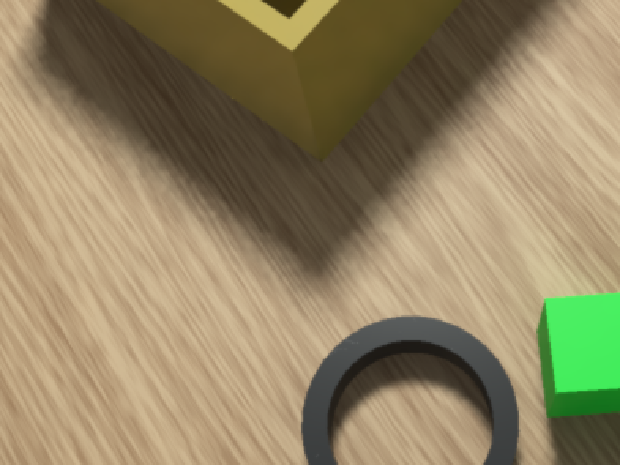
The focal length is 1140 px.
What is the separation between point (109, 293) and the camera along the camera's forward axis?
58.7 cm

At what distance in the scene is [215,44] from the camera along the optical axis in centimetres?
55.8

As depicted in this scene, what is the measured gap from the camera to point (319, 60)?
0.515 metres

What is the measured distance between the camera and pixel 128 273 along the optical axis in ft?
1.935

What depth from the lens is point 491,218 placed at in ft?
1.893

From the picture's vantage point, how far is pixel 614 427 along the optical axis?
0.535 m
